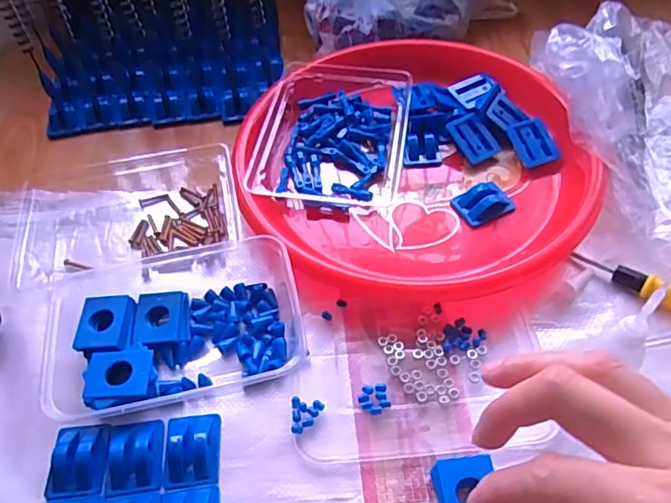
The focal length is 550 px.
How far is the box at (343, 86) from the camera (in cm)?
49.2
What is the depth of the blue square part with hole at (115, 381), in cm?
36.4
